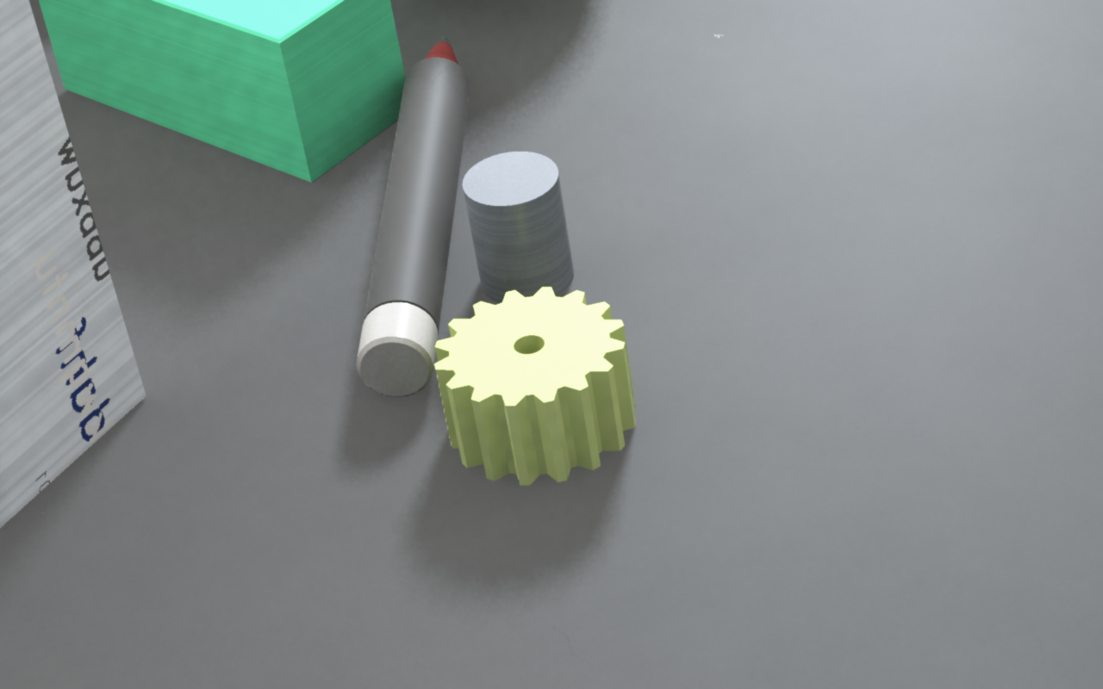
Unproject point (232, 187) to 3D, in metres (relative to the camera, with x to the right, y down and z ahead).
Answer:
(-0.084, -0.042, 0.655)

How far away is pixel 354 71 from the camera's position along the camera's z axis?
650 mm

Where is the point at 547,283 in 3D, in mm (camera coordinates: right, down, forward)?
(-1, -15, 593)

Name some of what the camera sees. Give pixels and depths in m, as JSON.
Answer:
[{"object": "marker", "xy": [415, 228], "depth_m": 0.597}]

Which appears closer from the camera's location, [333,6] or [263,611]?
[263,611]

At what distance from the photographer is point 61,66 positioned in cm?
70.2

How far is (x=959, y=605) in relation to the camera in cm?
49.6

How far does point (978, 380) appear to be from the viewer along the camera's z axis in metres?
0.551

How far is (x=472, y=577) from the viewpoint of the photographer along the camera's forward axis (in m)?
0.522

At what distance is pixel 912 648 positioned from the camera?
488mm

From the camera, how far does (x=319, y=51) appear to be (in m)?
0.638

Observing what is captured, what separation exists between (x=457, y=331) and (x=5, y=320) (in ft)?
0.323

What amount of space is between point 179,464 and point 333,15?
0.447 ft

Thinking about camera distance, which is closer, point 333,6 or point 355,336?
point 355,336

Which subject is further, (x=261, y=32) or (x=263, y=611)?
(x=261, y=32)

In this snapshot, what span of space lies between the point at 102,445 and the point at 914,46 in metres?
0.244

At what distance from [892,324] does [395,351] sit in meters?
0.114

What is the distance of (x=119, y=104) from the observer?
693mm
